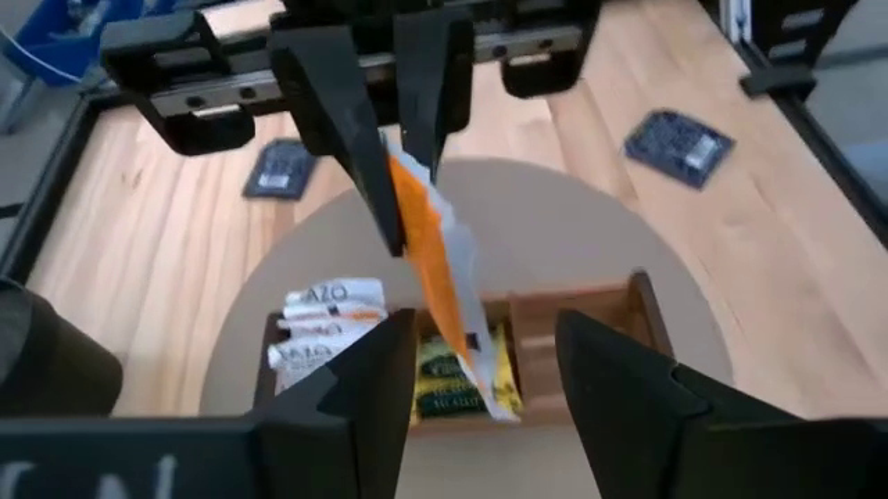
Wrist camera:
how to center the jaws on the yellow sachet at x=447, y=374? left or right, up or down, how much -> Left by 1.1 centimetres, down by 9.6 centimetres
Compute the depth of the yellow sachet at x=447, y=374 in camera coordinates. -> 25.4 centimetres
